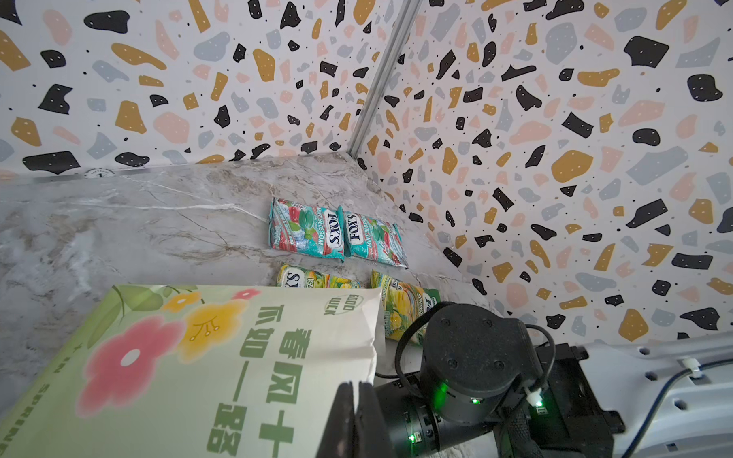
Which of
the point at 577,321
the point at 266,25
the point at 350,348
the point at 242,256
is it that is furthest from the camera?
the point at 577,321

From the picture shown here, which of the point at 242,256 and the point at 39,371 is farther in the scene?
the point at 242,256

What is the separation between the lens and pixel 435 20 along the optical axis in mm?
673

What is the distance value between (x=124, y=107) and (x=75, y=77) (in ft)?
0.204

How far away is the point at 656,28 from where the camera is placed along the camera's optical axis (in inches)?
18.78

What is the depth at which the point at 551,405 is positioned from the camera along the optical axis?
0.667 feet

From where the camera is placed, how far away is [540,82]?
0.581 metres

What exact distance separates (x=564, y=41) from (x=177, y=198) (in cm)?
76.4

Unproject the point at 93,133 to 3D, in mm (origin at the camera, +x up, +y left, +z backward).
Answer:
(142, 437, -435)

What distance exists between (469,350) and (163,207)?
20.00 inches

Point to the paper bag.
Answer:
(165, 369)

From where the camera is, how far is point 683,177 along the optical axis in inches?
19.10

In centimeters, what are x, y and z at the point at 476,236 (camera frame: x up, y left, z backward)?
(-2.2, -28.6, -71.9)

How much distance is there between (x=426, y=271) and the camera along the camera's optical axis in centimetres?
63.2

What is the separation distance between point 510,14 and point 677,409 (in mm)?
664

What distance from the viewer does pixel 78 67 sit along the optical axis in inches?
14.97

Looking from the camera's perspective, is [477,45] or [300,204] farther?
[477,45]

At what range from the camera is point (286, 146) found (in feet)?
2.366
